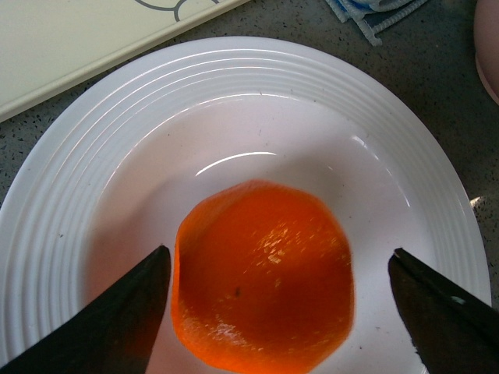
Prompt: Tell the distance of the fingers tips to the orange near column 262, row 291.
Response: 0.5 in

